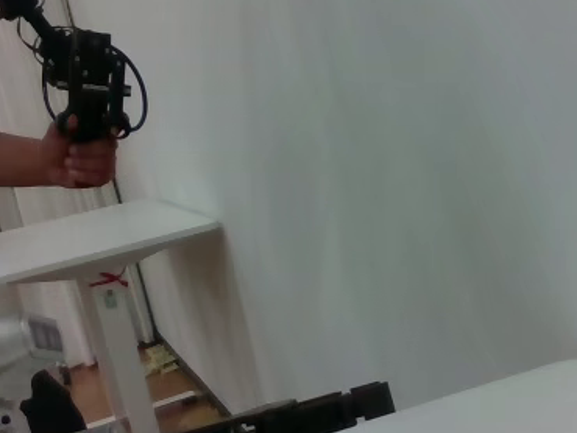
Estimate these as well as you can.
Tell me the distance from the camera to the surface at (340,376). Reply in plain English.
I'd estimate 1.53 m.
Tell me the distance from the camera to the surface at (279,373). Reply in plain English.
I'd estimate 1.87 m.
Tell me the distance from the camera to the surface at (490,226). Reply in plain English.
I'd estimate 0.97 m.
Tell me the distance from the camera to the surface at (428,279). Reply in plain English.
I'd estimate 1.14 m.
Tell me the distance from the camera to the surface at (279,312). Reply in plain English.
I'd estimate 1.77 m.
